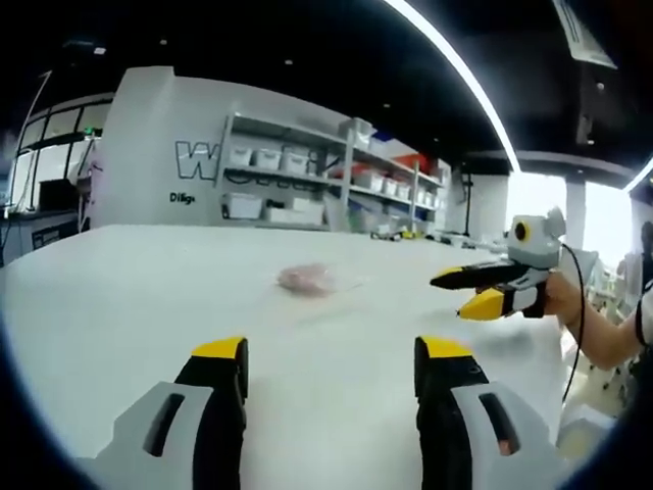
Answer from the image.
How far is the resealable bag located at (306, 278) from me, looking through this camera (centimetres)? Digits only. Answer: 31.2
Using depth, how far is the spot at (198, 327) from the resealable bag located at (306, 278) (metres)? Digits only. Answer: 0.174
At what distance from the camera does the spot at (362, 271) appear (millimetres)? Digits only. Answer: 469
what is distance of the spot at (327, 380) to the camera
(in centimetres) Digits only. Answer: 13.3
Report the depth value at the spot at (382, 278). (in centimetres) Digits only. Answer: 42.2
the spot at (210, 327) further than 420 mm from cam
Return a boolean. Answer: False
